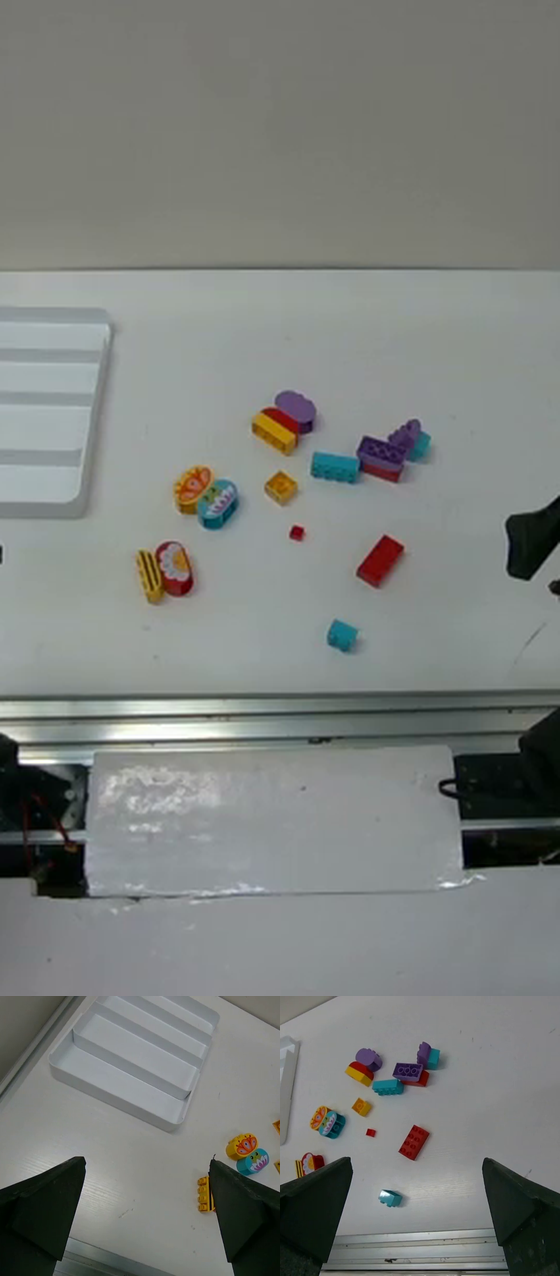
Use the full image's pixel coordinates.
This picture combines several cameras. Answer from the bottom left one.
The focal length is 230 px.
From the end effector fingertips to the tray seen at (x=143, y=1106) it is 32 cm.
